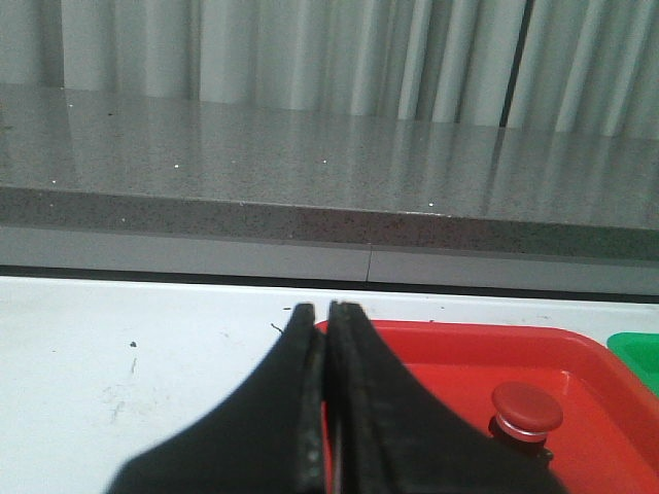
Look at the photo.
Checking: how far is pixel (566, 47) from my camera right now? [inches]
roughly 45.3 inches
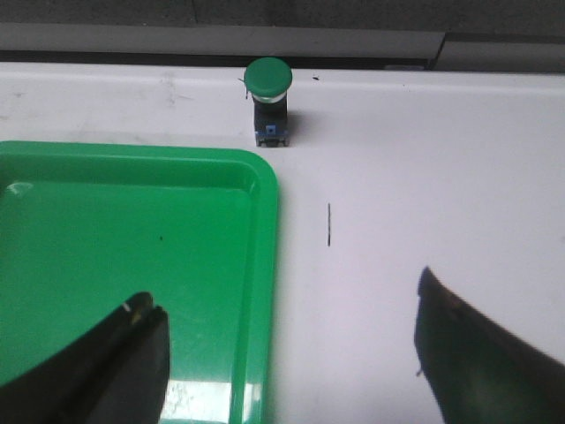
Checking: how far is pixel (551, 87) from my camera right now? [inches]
roughly 16.5 inches
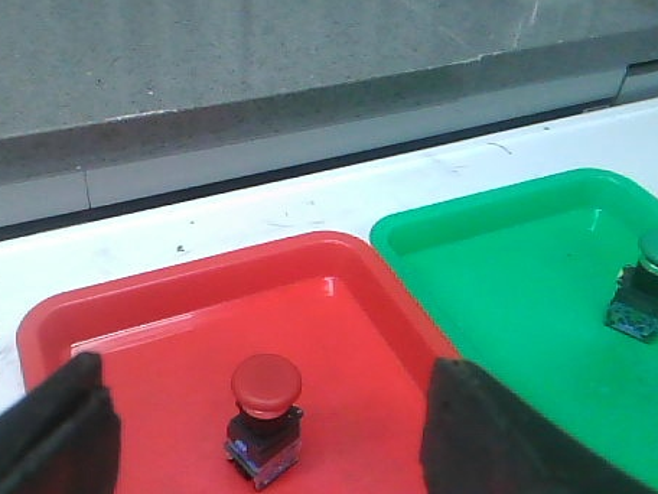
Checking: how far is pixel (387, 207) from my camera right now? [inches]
roughly 24.9 inches
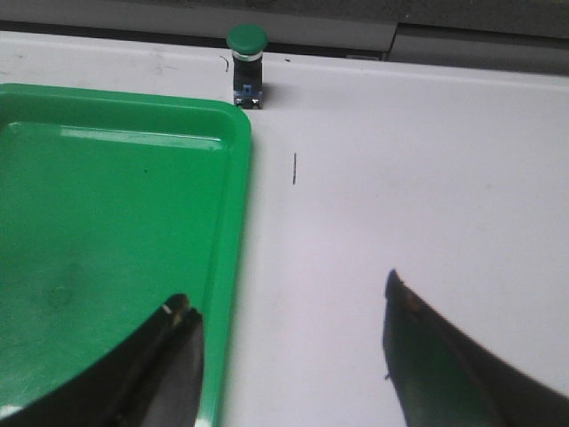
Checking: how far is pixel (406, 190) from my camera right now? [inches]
roughly 16.3 inches
